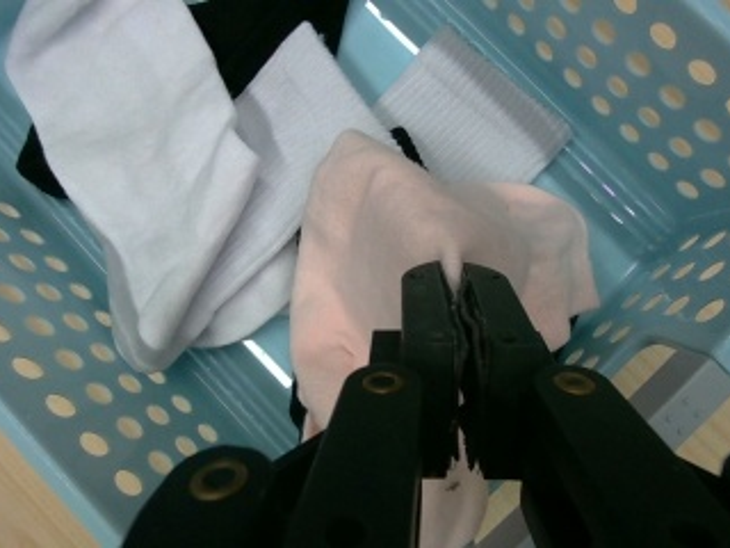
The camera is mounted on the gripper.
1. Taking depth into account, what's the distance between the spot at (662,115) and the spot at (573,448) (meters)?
0.142 m
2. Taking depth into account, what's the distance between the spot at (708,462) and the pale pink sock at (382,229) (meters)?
0.170 m
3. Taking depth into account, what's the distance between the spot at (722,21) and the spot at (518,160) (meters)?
0.085 m
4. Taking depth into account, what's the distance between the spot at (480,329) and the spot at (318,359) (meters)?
0.082 m
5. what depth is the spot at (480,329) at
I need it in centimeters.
8.5 cm
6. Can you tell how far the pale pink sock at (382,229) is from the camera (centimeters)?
13.2 cm
